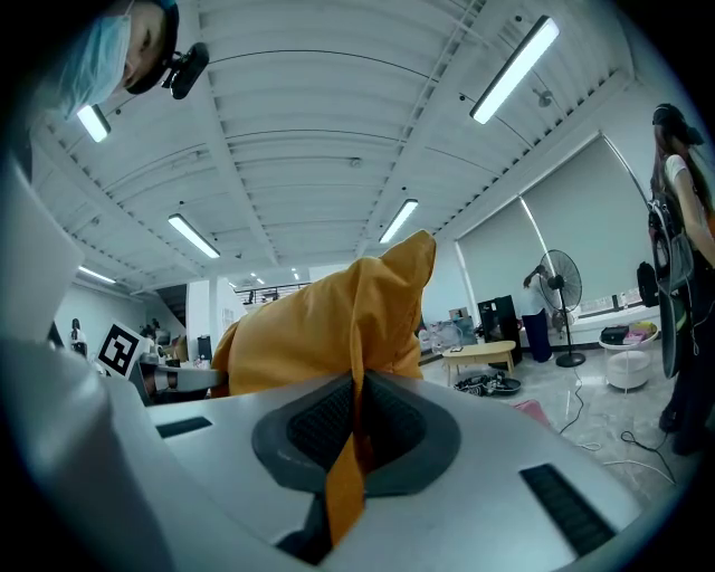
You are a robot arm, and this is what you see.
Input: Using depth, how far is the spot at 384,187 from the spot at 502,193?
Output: ~84.4 inches.
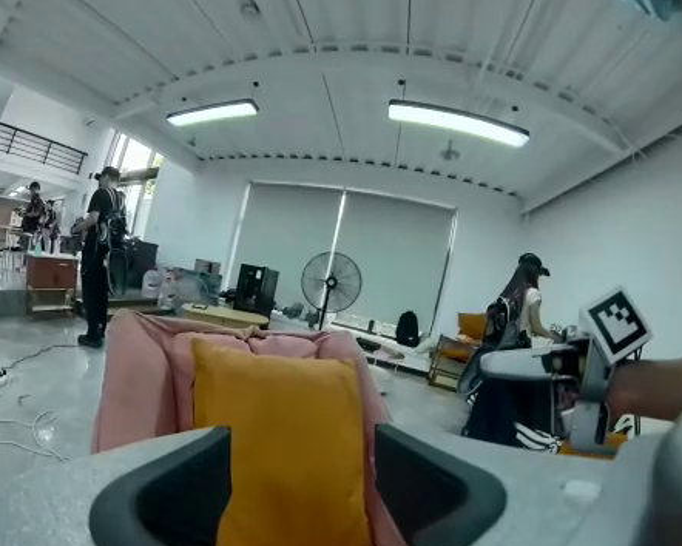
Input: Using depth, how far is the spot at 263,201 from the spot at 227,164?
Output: ~41.8 inches.
